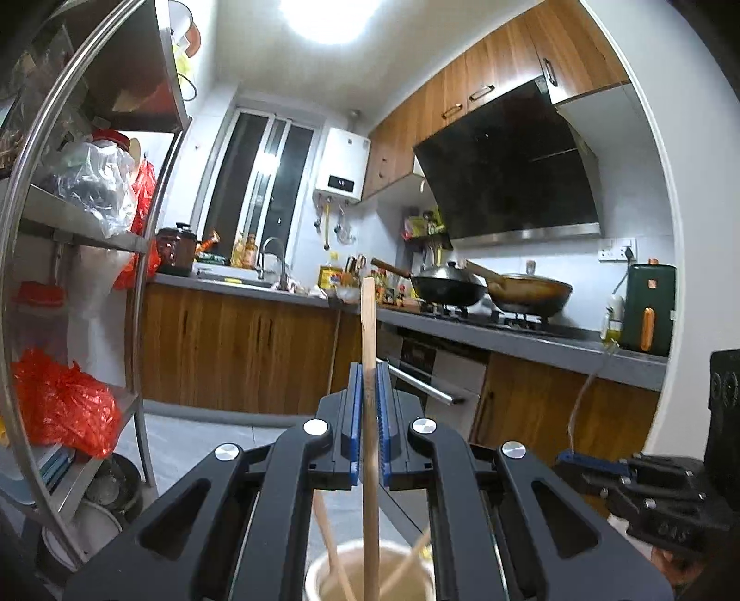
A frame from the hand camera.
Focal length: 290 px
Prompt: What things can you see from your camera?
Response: I can see a wooden stick between gripper jaws, a pale round container, two pans on a stove, a range hood, wooden cabinets, a sink tap and a metal shelf with bags.

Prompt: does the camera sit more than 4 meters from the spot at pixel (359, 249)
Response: No.

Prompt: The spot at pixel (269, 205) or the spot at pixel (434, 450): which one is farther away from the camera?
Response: spot at pixel (269, 205)

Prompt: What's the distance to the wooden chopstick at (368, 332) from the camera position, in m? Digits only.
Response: 0.13

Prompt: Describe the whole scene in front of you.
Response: I am looking into a kitchen with wooden cabinets, a grey countertop and a stove under a dark range hood. A metal rack holding bags and containers stands on the left, and a window is at the back. In the foreground, black gripper jaws are closed around an upright wooden stick above a pale container.

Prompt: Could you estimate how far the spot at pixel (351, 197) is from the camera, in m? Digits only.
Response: 1.99

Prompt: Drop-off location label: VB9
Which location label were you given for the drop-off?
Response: The drop-off location label is VB9.

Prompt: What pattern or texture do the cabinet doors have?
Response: Brown wood grain

